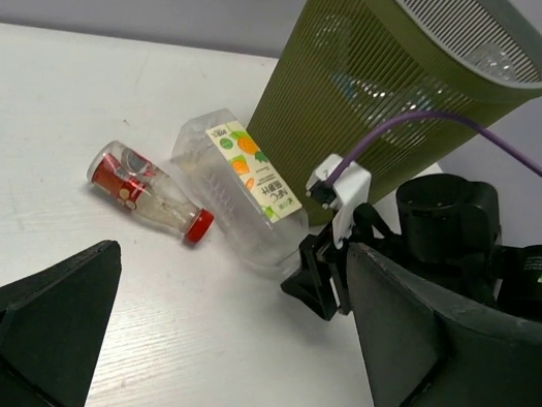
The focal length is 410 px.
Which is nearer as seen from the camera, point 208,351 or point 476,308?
point 476,308

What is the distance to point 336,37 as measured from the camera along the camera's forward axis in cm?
41.6

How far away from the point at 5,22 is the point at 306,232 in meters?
0.500

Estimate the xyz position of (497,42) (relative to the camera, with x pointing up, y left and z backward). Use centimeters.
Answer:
(19.9, -28.0, -51.7)

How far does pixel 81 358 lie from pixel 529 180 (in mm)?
817

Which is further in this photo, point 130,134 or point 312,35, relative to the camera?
point 130,134

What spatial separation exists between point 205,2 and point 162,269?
42.1cm

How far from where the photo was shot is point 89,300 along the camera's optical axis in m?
0.118

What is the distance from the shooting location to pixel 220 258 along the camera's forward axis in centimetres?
49.2

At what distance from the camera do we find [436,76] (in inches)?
13.99

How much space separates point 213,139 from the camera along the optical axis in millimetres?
477

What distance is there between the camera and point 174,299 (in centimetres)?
44.1

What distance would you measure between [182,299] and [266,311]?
4.08 inches

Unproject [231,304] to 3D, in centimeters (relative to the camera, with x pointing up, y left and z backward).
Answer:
(-11.7, 4.6, -46.9)

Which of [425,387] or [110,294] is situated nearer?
[425,387]

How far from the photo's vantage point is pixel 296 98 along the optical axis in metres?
0.486

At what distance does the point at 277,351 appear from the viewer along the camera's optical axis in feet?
1.518

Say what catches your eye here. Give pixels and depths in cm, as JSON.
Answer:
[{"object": "bin", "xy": [378, 77], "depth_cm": 39.4}, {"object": "red-labelled bottle", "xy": [141, 189], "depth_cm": 44.2}, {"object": "orange-labelled bottle", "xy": [245, 183], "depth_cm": 46.3}]
